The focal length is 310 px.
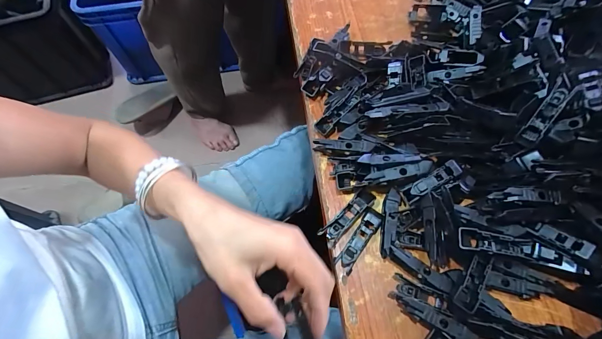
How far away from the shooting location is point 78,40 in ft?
3.109

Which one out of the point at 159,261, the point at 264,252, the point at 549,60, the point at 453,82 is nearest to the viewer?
the point at 264,252

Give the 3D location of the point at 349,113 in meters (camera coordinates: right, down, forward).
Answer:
(0.054, -0.064, 0.351)

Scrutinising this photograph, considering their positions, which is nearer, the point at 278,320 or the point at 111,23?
the point at 278,320

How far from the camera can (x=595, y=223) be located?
256 mm

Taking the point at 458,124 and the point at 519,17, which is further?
the point at 519,17

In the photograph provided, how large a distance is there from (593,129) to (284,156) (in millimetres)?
391

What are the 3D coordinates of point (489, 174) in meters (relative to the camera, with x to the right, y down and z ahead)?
(0.192, 0.006, 0.316)

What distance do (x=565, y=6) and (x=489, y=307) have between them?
0.314 metres

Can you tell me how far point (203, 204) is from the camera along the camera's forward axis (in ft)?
0.808

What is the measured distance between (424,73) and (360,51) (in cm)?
9.2

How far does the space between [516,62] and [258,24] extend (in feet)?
2.145

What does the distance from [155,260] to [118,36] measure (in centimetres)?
78.8

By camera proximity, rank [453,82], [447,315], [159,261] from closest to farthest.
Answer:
[447,315]
[453,82]
[159,261]

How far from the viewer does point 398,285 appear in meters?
0.292

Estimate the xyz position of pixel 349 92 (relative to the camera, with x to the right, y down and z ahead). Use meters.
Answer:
(0.055, -0.088, 0.357)

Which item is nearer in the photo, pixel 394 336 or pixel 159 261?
pixel 394 336

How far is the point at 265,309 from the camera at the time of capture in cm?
21.7

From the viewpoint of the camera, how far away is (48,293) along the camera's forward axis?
0.790 feet

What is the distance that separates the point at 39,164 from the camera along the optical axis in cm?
28.4

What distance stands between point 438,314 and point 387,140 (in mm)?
171

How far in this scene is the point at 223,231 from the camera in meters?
0.225

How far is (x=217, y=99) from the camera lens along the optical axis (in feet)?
3.267
